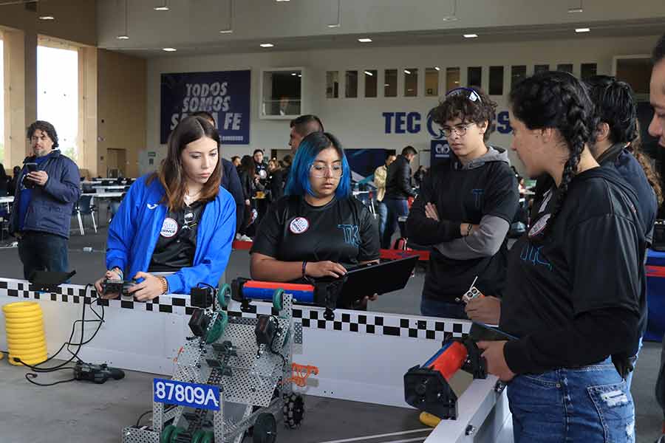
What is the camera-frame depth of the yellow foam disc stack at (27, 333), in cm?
321.7
